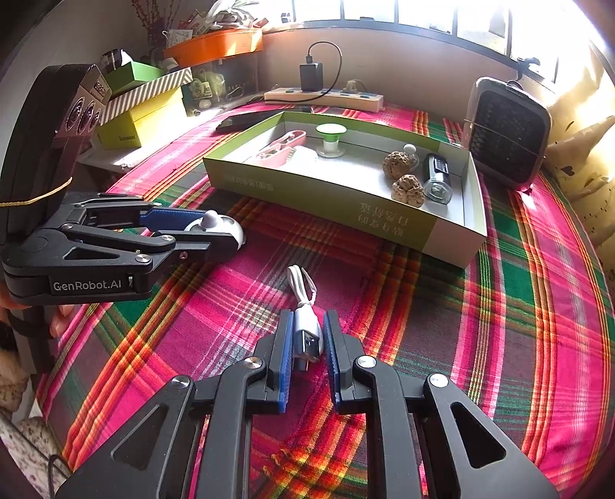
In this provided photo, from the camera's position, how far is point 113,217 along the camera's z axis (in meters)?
0.12

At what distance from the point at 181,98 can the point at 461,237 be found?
1.964ft

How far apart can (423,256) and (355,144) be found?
0.18m

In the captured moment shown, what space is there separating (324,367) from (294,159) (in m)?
0.18

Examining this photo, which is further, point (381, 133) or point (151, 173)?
point (151, 173)

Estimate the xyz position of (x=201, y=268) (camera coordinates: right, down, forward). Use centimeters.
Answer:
(-7.5, 0.8, 15.9)

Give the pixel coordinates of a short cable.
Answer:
[303,299]

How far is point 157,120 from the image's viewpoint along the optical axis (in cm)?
37.6

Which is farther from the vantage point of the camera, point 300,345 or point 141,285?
point 300,345

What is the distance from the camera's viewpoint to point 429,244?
5.78 inches

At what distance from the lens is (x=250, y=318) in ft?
0.44

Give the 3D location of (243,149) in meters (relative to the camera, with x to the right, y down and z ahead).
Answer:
(-0.070, -0.121, 0.238)

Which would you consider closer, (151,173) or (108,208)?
(108,208)

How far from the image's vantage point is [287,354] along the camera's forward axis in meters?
0.09

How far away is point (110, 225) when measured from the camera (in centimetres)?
12.5

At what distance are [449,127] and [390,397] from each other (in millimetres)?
496

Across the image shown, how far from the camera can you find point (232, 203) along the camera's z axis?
20.4 centimetres

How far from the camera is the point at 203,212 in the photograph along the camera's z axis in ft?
0.55
